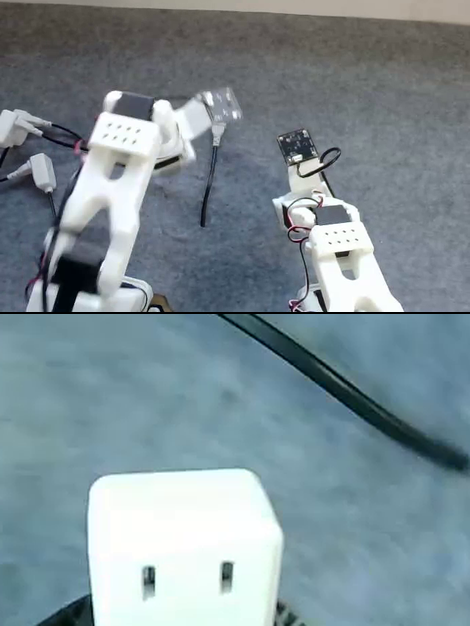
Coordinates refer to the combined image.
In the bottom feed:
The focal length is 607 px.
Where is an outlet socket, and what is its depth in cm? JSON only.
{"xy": [185, 558], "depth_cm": 10.7}
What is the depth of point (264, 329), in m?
0.18
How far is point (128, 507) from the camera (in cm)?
11.3
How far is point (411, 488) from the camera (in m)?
0.19
